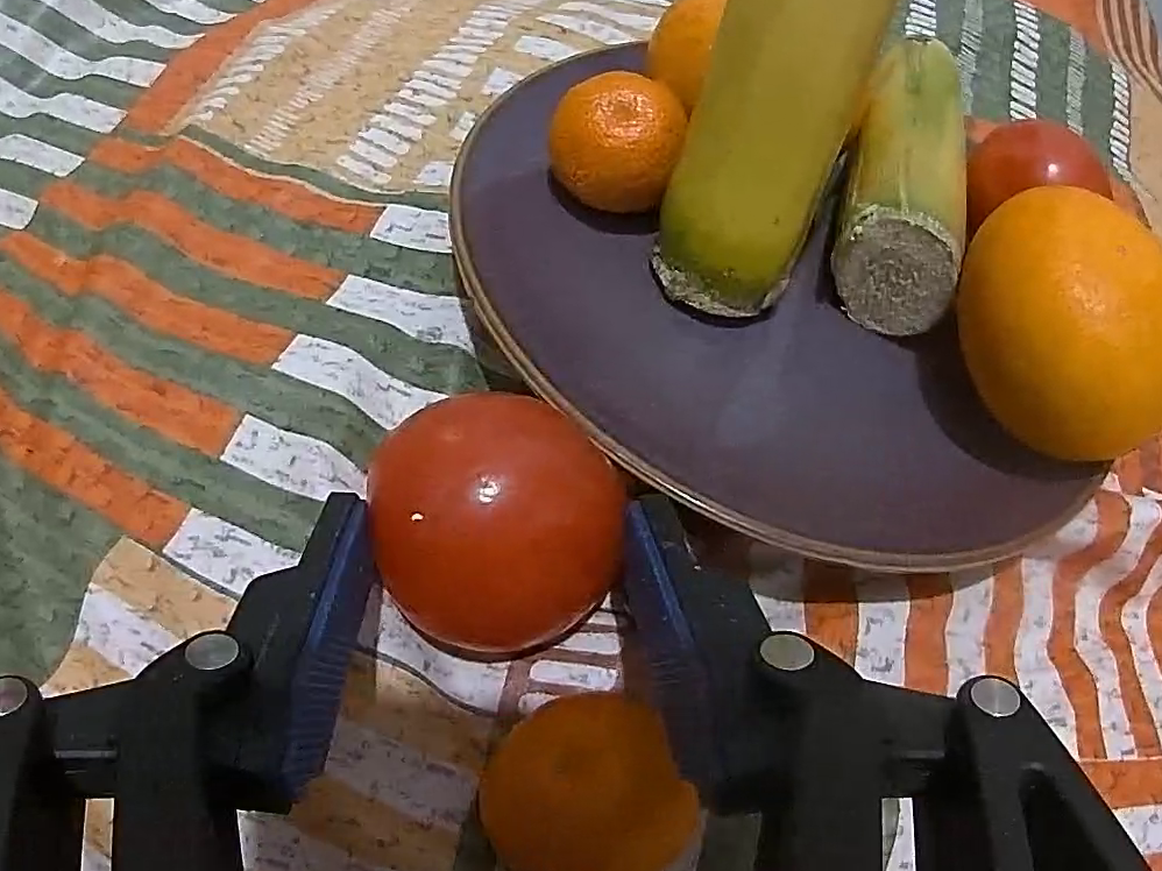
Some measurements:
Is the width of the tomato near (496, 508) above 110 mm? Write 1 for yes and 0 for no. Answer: 0
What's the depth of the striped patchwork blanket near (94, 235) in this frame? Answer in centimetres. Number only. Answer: 19.2
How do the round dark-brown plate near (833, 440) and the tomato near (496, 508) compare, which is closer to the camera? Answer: tomato
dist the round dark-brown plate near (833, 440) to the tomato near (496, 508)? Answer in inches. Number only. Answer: 3.2
